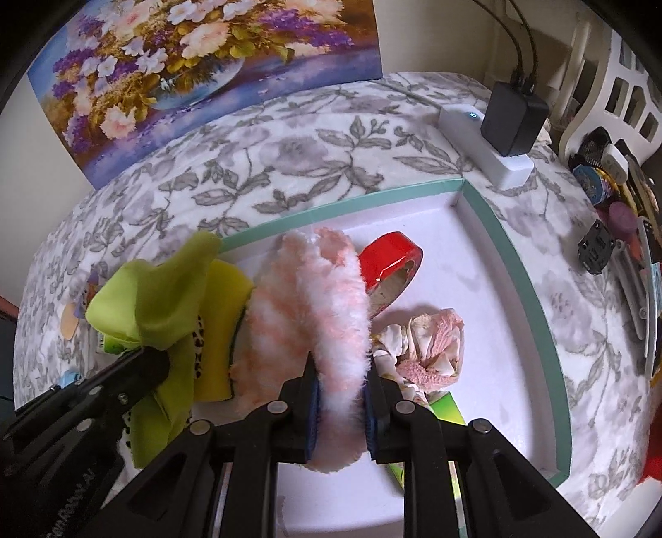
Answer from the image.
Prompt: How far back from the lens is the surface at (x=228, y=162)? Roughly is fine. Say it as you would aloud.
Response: Twenty-five centimetres

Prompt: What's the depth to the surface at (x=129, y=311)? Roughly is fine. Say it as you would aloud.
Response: Eleven centimetres

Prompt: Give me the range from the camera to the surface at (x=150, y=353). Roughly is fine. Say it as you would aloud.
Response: Ten centimetres

